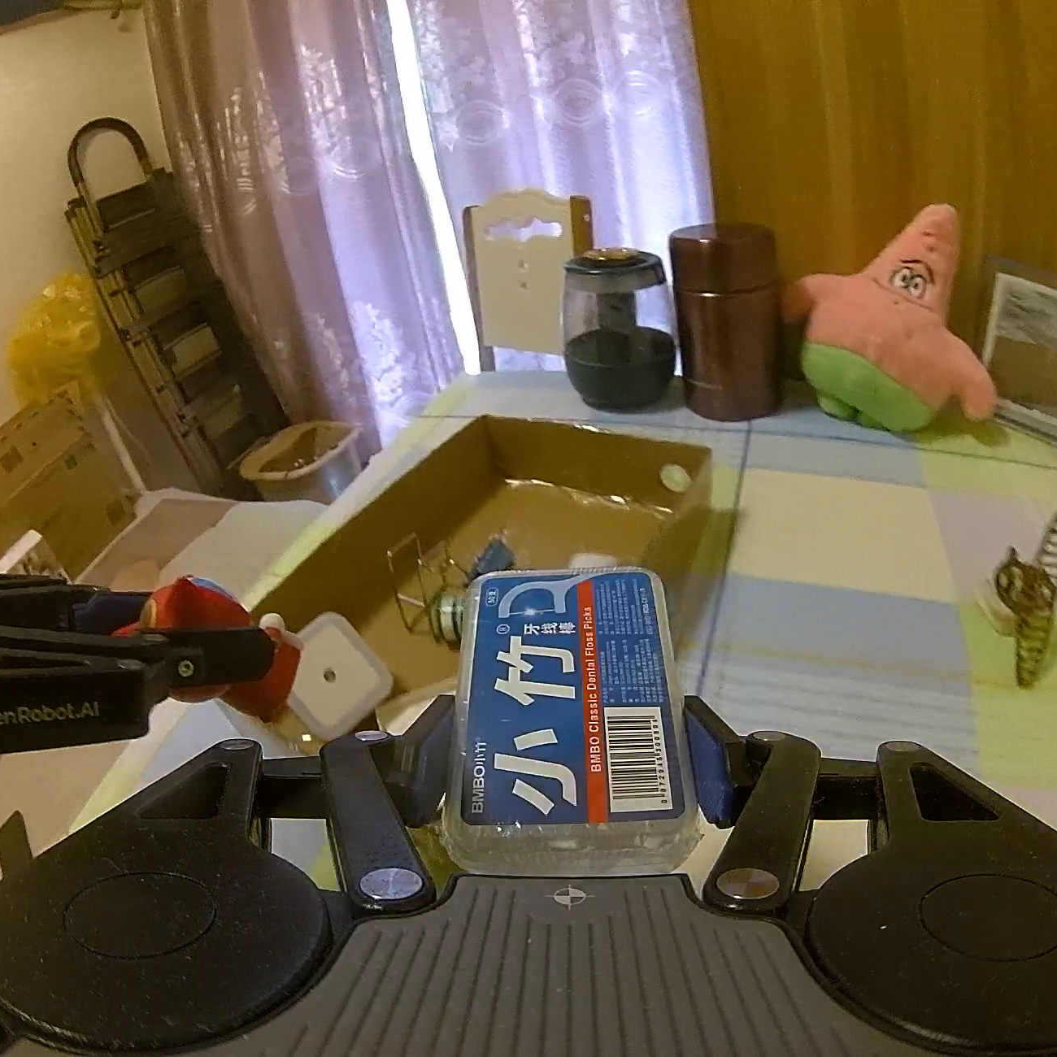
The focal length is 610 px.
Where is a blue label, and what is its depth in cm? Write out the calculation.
Position in the image: (567, 717)
Endpoints: (469, 699), (668, 696)
Apparent span = √((668 - 469)² + (699 - 696)²) = 199 px
Actual span ≈ 4.2 cm
Depth = focal length · actual span / apparent span = 610 · 4.2 / 199 = 12.9 cm
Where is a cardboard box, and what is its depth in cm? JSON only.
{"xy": [563, 489], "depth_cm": 53.6}
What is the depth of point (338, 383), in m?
1.918
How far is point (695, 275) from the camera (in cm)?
53.2
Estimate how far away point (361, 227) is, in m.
1.512
